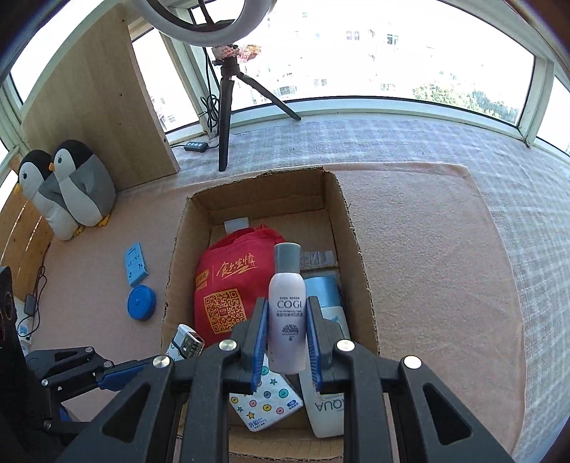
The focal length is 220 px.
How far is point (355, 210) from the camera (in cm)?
26.3
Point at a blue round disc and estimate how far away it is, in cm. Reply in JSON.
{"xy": [141, 302], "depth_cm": 23.8}
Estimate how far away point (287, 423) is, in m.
0.158
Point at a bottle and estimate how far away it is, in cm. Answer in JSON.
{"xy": [288, 298], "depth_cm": 10.9}
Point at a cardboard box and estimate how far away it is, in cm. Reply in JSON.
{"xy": [301, 203], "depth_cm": 25.9}
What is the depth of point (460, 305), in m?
0.179
